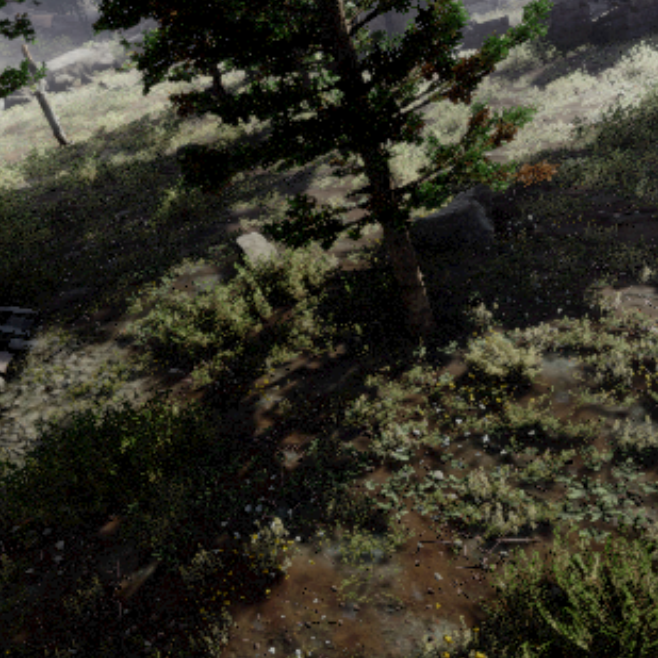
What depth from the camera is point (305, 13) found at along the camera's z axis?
14.4m

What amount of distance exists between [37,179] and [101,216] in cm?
740

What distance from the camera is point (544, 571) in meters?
5.93

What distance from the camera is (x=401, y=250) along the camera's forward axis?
8877 mm

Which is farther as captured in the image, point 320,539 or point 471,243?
point 471,243

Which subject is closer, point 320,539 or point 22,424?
point 320,539

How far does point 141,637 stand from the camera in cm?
591

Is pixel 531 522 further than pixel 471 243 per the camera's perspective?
No

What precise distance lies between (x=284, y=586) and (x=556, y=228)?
335 inches

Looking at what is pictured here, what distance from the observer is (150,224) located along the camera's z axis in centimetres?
1589

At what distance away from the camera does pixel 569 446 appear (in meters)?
7.45

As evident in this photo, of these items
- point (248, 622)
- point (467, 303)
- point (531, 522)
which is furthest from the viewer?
point (467, 303)

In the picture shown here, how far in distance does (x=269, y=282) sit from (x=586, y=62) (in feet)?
51.8

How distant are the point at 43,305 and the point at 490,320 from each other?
8458 mm

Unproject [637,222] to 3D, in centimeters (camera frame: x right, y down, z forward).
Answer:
(480, -172, 1204)

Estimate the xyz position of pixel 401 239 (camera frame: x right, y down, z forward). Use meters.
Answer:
(0.83, -1.12, 8.84)

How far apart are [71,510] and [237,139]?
17.5 m

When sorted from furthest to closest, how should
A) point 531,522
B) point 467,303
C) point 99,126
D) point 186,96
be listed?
point 99,126
point 467,303
point 186,96
point 531,522

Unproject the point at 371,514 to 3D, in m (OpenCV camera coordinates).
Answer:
(0.36, 1.77, 6.72)

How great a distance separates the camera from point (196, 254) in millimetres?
13444

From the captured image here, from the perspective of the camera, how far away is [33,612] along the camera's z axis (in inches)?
260

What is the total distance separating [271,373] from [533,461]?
3.52 metres

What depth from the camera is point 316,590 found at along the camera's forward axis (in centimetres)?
611
